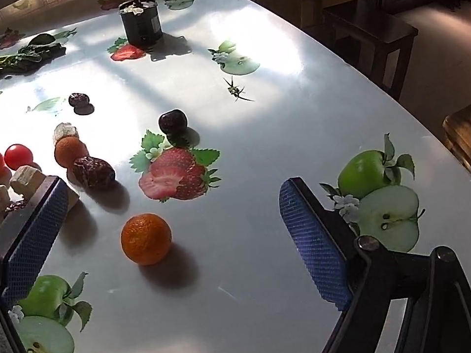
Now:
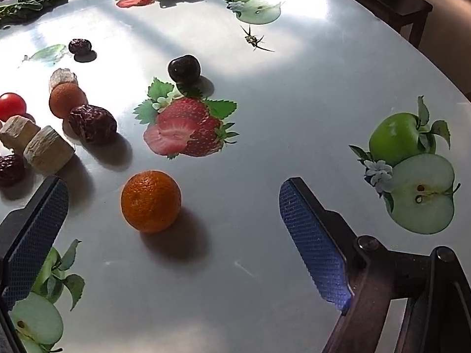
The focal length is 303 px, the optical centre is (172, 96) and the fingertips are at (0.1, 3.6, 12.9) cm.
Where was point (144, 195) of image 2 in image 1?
[140, 234]
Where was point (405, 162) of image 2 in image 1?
[372, 194]
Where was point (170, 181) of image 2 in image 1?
[161, 221]
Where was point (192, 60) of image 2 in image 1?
[179, 114]
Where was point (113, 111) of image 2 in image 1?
[111, 162]
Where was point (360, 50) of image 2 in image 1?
[331, 96]
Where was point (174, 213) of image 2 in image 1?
[166, 247]
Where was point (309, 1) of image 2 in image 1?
[285, 51]
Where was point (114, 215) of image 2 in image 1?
[115, 251]
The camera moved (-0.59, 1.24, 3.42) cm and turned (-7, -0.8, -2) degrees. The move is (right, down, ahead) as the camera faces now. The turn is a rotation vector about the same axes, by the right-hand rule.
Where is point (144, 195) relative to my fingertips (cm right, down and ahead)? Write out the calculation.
Same point in image 1: (140, 234)
Lens distortion: too large to triangulate
Depth by eye ≈ 15.6 cm
Right of the camera ≈ -1.5 cm
Down from the camera ≈ 5.3 cm
Offset = (right, down, depth) - fingertips = (-1.5, 5.3, 15.6) - (0.1, 3.6, 12.9) = (-1.6, 1.7, 2.7) cm
Would closing now pinch that exact spot? no
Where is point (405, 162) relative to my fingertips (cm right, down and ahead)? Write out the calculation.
Same point in image 1: (372, 194)
Lens distortion: too large to triangulate
Depth by eye ≈ 15.5 cm
Right of the camera ≈ 15.6 cm
Down from the camera ≈ 4.4 cm
Offset = (right, down, depth) - fingertips = (15.6, 4.4, 15.5) - (0.1, 3.6, 12.9) = (15.5, 0.8, 2.6) cm
Would closing now pinch that exact spot? no
